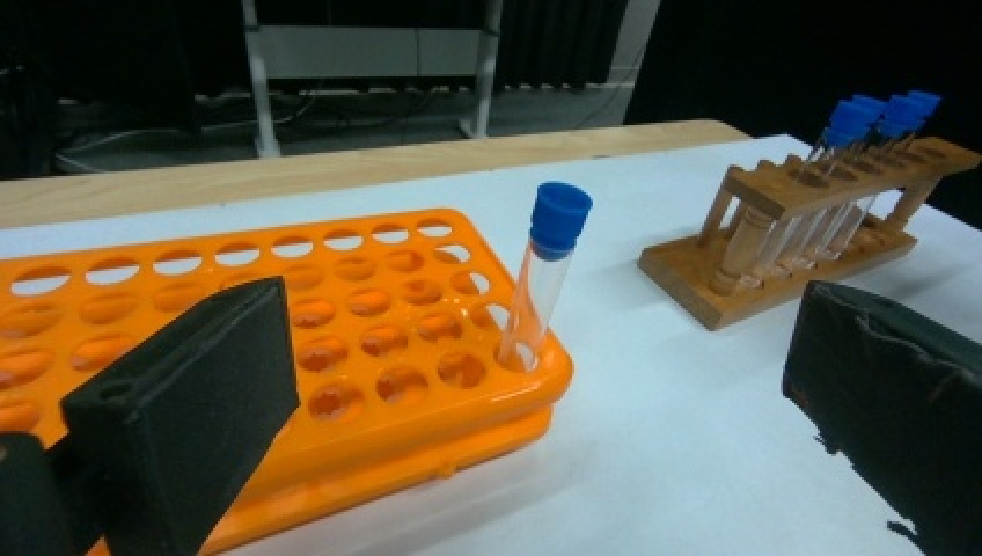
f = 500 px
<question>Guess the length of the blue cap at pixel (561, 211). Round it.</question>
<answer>1 inch</answer>
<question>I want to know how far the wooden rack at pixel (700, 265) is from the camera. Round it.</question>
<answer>13 inches</answer>
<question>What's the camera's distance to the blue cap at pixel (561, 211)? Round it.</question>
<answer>6 inches</answer>
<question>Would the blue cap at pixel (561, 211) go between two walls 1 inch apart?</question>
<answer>Yes</answer>
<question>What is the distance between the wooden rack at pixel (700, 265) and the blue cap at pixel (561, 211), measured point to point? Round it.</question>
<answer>8 inches</answer>
